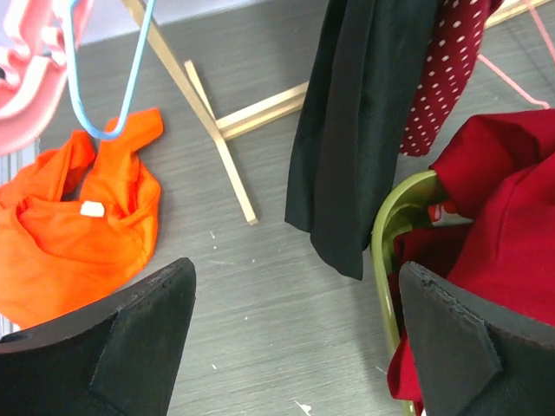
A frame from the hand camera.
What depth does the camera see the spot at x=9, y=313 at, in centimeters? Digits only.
48.4
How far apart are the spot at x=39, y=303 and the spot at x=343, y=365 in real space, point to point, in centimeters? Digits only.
38.1
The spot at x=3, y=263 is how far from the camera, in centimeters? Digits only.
50.7
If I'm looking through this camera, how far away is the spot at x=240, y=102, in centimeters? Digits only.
57.0
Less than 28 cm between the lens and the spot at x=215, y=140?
No.
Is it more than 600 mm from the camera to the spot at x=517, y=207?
No.
